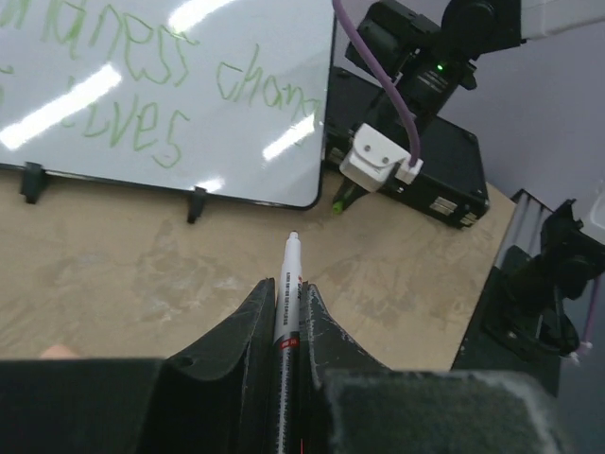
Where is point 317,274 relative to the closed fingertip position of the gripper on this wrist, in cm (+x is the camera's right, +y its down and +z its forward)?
(1.8, 2.7, 27.5)

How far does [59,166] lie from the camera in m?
0.350

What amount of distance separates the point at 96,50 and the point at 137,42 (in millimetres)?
40

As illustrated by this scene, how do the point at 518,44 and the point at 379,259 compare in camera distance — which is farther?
the point at 379,259

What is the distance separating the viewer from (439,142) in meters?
0.599

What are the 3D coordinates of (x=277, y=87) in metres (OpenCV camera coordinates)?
(-0.036, -0.166, 0.427)

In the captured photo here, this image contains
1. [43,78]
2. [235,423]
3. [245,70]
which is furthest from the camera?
[245,70]

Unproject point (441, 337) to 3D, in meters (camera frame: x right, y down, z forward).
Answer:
(0.158, 0.127, 0.435)

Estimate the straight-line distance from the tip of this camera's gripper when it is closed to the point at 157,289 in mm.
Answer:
240

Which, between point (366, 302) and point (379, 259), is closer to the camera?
point (366, 302)

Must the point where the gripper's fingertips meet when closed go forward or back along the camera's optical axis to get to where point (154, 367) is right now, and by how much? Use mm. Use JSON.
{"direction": "back", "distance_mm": 114}

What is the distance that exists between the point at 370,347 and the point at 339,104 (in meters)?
0.354

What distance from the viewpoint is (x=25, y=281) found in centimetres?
30.8

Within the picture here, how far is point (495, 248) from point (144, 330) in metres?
0.518

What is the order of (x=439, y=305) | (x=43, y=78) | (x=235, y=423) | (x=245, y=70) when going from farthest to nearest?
(x=439, y=305) > (x=245, y=70) > (x=43, y=78) > (x=235, y=423)

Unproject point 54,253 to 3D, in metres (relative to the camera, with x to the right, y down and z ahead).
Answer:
(-0.230, 0.021, 0.330)

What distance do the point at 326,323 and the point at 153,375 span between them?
0.066 m

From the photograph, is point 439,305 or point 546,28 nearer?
point 546,28

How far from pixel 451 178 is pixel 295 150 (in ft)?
0.830

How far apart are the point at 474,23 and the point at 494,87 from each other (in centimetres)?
41.2

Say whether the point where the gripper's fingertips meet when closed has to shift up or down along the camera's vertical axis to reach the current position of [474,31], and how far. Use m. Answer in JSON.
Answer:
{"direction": "up", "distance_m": 0.195}

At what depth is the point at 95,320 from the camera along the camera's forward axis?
309 mm

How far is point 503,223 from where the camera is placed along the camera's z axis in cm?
63.5

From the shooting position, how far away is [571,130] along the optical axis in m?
0.631

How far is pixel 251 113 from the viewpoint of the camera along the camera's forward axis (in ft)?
1.362

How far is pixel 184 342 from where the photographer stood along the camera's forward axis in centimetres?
32.5

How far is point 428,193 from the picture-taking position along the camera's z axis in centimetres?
53.6
